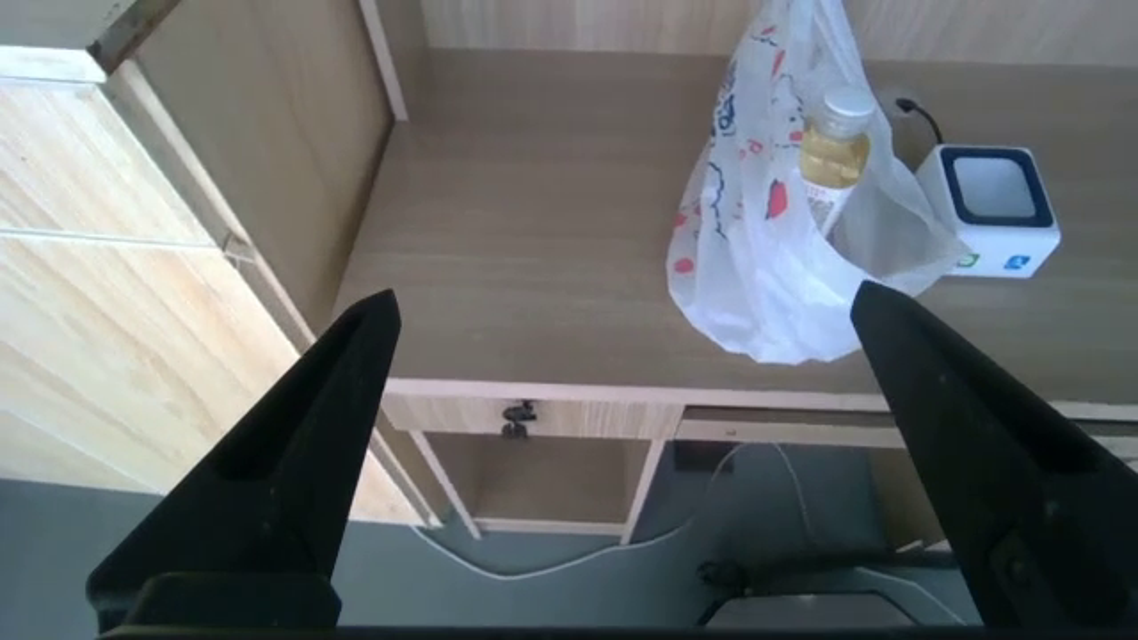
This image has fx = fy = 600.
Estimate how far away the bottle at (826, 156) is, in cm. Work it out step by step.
True size ≈ 4.5 cm
Edge pixels: (801, 150), (862, 167)
Size in pixels = √((862 − 801)² + (167 − 150)²) = 63 px
Depth = focal length × true size / size in pixels = 600 × 4.5 / 63 = 42.9 cm
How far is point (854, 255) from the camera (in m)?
0.527
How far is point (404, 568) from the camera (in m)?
1.046
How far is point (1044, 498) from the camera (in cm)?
7.7
